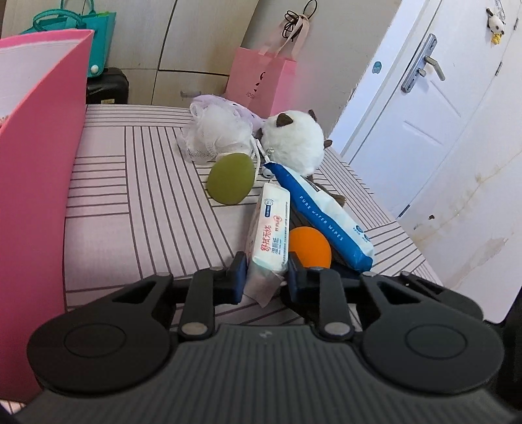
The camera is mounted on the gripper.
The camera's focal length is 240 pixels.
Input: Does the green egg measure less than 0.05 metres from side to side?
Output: yes
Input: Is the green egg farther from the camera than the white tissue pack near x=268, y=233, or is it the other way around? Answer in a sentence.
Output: From the camera's viewpoint, the farther of the green egg and the white tissue pack near x=268, y=233 is the green egg.
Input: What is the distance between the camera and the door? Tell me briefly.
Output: The door lies at roughly 0.783 metres from the camera.
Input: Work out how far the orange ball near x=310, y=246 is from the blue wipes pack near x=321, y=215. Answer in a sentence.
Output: Taking depth into account, the orange ball and the blue wipes pack near x=321, y=215 are 0.027 metres apart.
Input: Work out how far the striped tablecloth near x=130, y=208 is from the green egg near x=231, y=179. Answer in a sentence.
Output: distance from the striped tablecloth to the green egg is roughly 0.088 metres
